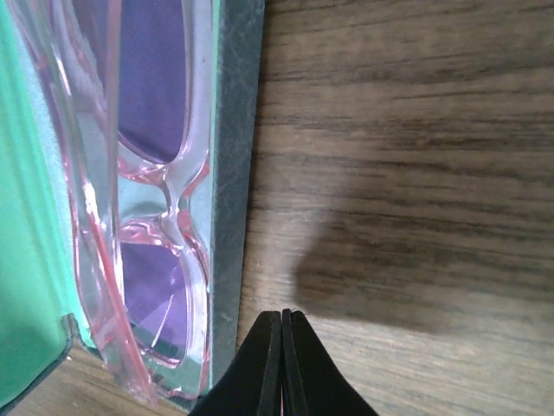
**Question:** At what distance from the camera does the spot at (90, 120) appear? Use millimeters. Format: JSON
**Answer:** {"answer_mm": 98}

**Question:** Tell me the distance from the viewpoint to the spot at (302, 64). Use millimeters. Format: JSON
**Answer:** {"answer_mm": 73}

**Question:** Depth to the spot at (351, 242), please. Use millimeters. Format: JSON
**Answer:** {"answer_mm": 86}

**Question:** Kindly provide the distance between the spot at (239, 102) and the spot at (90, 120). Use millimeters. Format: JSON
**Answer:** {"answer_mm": 51}

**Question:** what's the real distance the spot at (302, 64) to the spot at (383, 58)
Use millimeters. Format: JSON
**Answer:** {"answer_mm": 17}

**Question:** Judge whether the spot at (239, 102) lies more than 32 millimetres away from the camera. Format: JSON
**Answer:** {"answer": true}

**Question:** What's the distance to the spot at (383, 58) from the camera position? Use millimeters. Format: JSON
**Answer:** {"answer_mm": 66}

